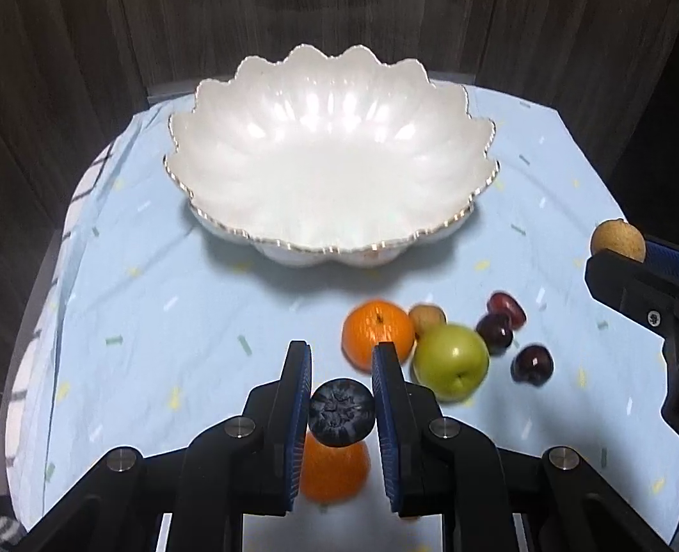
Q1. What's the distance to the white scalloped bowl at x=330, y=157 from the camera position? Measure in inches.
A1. 14.6 inches

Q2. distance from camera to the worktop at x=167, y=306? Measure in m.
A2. 0.275 metres

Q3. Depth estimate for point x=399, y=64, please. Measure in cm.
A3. 37.5 centimetres

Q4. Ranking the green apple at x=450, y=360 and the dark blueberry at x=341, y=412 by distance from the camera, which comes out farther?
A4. the green apple

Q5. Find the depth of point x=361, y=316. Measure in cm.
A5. 24.5 centimetres

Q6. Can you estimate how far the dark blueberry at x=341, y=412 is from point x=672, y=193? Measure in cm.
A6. 82.5 centimetres

